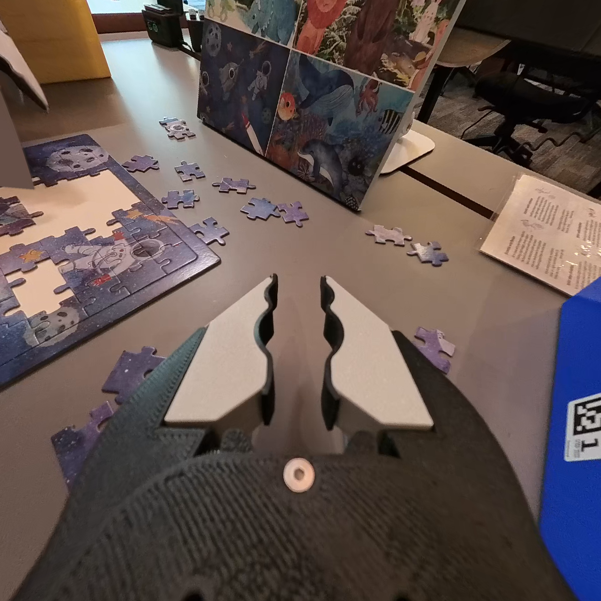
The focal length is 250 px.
Query: the camera and the surface at (538,395) less than 30 centimetres apart?
Result: Yes.
Query: camera distance: the bare grey table seen at (341,259) less than the surface at (76,466)?
Result: No.
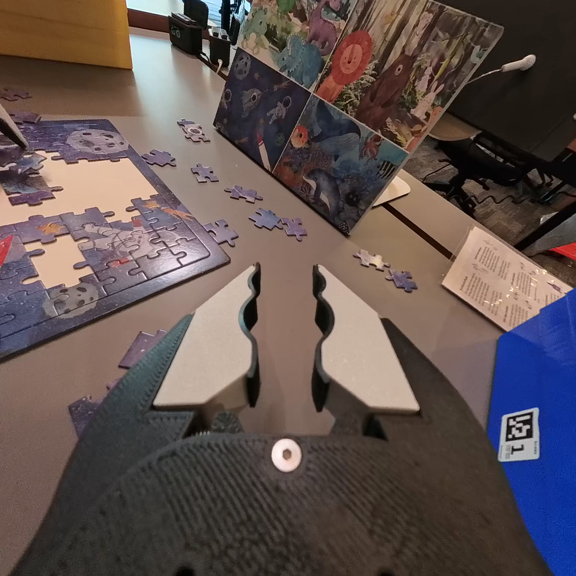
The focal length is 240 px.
Query: the camera and the dark wall seen at (545,46) less than 10 centimetres apart?
Result: No.
Query: camera distance: the grey-brown table seen at (174,81) less than the dark office chair seen at (486,156)?
Result: Yes.
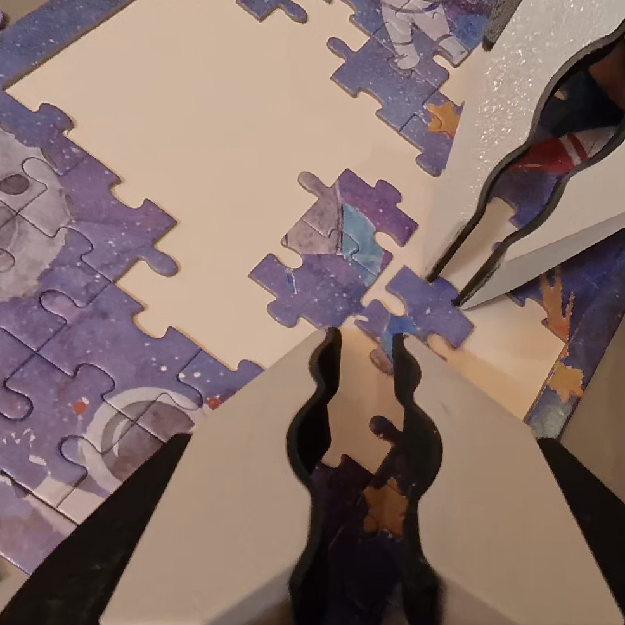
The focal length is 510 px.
Query: the camera and the surface at (424,359) less than 23 centimetres apart?
Result: Yes.
Query: camera distance: the surface at (253,486) less than the surface at (243,242)?
Result: Yes.
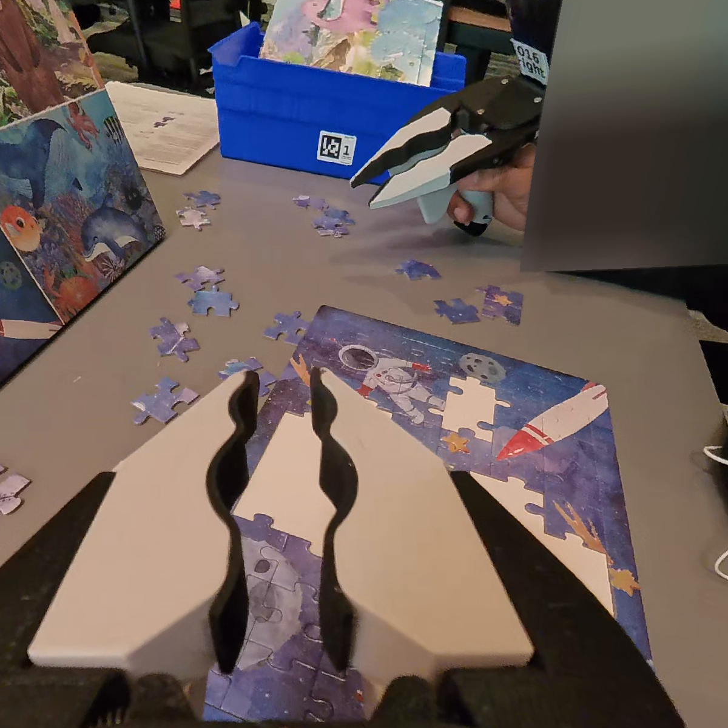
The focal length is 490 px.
Query: the camera and the pastel puzzle seen at (358,29) less than 30 centimetres apart?
Result: No.
Query: camera distance: the surface at (253,601) less than the space puzzle board seen at (591,477)?
Result: Yes.
